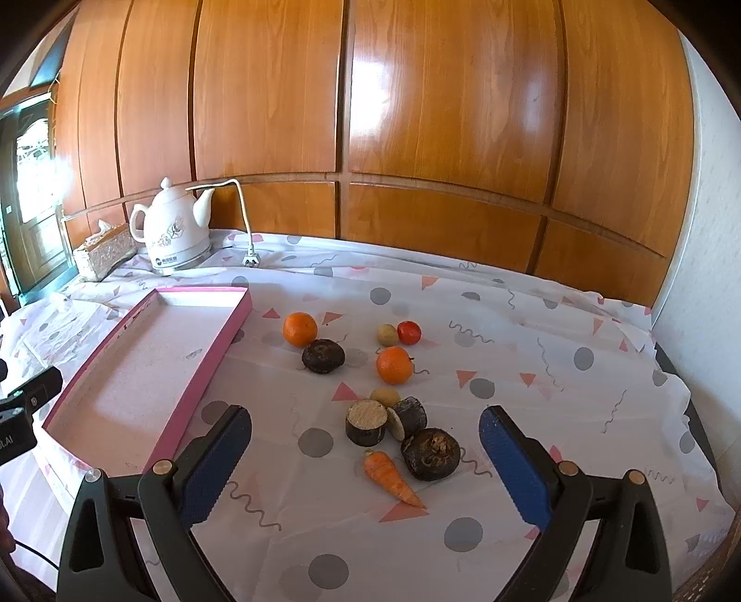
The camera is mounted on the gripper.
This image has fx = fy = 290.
Out of the white electric kettle at column 176, row 220 and the pink-rimmed tray at column 178, row 333, which one is the farther away? The white electric kettle.
If I'm looking through this camera, how far away is the orange at column 299, row 327? 31.6 centimeters.
Determine the distance from the orange at column 299, row 327 to the carrot at column 379, row 467. 17.9 centimeters.
How wide must the gripper open to fit around the orange at column 299, row 327? 4.0 centimeters.
